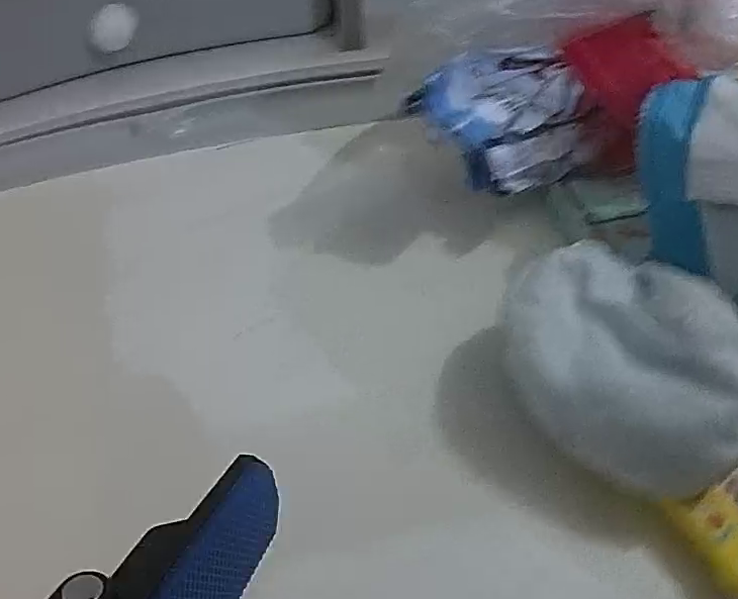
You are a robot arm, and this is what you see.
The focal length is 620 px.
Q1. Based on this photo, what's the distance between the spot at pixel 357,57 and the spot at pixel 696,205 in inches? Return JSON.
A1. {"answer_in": 7.9}

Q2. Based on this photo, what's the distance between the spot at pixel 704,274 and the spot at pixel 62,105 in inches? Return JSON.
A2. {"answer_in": 12.2}

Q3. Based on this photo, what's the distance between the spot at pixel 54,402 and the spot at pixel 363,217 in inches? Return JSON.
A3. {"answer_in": 4.9}

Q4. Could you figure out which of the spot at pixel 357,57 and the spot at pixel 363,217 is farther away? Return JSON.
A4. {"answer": "spot at pixel 357,57"}

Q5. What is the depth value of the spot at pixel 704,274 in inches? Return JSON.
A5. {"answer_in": 6.1}

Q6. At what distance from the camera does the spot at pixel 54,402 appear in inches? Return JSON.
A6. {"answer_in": 7.1}

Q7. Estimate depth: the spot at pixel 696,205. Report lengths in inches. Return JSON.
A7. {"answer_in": 5.9}

